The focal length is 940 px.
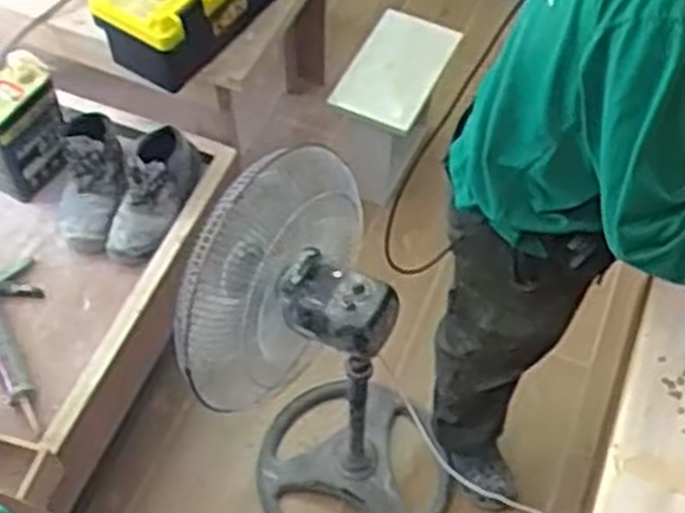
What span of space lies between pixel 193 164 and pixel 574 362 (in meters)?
0.930

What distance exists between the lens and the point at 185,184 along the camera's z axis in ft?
5.872

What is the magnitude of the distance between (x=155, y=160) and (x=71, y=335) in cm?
35.1

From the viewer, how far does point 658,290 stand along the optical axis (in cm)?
127.3

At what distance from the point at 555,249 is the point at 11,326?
935mm

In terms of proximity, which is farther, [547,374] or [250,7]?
[547,374]

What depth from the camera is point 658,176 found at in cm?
94.4

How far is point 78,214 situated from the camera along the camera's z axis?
1698 mm

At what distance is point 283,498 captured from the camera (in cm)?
189.6

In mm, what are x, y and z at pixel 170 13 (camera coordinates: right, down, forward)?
(-282, -399, 1537)

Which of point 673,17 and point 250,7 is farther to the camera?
point 250,7

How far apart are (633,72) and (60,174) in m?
1.113

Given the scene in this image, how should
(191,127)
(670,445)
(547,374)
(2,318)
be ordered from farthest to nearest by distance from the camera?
(547,374)
(191,127)
(2,318)
(670,445)

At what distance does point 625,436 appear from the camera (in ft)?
3.819

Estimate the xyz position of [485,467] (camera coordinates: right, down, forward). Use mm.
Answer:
(297, 438, 1943)

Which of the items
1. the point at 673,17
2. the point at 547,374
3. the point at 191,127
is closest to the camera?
the point at 673,17

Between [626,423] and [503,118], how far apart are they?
0.411 metres

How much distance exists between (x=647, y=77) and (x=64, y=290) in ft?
3.730

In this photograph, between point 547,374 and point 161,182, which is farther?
point 547,374

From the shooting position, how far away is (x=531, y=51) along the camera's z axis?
1.064m

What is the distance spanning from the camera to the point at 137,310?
5.477 ft

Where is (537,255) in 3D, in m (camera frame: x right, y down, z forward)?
(0.269, -0.001, 1.293)

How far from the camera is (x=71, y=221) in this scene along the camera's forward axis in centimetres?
168.7
